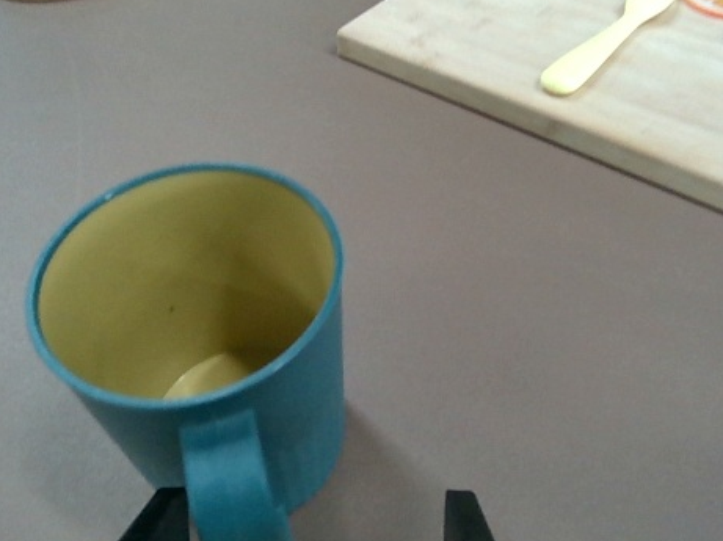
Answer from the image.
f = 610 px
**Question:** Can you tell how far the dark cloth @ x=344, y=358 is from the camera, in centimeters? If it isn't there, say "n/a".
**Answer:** n/a

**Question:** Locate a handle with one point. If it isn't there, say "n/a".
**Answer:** x=239, y=529

